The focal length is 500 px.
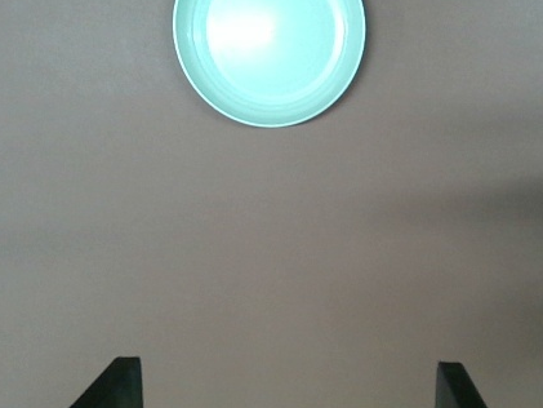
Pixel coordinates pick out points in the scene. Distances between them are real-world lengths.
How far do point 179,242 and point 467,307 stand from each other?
0.361 m

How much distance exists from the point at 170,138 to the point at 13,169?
194 mm

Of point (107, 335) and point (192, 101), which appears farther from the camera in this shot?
point (107, 335)

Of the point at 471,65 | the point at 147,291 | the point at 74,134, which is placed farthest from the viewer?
the point at 147,291

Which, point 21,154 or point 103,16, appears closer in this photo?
point 103,16

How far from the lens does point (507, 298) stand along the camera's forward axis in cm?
58.9

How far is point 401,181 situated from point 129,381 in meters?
0.466

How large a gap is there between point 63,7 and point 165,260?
1.000ft

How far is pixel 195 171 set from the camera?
0.592m

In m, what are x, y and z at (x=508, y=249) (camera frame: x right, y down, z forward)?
(0.284, 0.055, 0.572)

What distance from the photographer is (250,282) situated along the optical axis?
0.621m

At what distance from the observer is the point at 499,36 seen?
512 mm

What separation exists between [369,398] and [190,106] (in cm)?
43.1

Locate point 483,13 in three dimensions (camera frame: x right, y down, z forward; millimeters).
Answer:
(225, -203, 508)

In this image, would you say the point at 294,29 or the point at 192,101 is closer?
the point at 294,29

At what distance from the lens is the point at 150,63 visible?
0.565 m

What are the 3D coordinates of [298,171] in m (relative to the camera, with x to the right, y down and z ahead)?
(0.032, -0.038, 0.577)

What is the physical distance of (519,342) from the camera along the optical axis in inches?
23.71

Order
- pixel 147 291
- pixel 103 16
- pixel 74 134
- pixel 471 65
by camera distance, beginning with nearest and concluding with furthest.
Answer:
pixel 471 65, pixel 103 16, pixel 74 134, pixel 147 291

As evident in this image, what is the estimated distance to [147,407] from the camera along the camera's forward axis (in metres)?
0.686

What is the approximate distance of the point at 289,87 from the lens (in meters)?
0.547

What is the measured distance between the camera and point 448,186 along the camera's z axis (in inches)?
22.09

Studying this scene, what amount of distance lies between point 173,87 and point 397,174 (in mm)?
272
